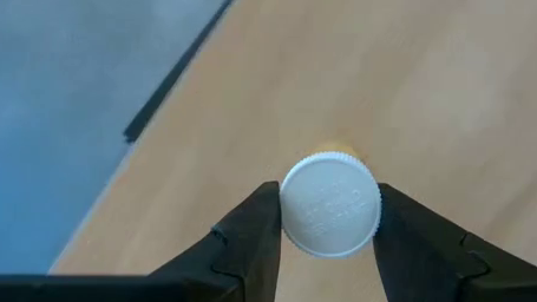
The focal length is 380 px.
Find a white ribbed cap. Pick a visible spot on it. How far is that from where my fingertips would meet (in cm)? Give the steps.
Where the fingertips would meet: pixel (333, 202), depth ≈ 11.0 cm
White ribbed cap: pixel (329, 204), depth ≈ 9.6 cm
Ahead = object depth - fingertip depth = 9.6 - 11.0 = -1.4 cm
Right of the fingertips ≈ -0.2 cm
Down from the fingertips ≈ -0.2 cm
Total distance = √(ahead² + right² + down²) = √((-1.4)² + (-0.2)² + (-0.2)²) = 1.4 cm
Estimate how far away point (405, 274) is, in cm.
8.1
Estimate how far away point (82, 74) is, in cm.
83.6
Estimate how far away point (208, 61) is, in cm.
16.7
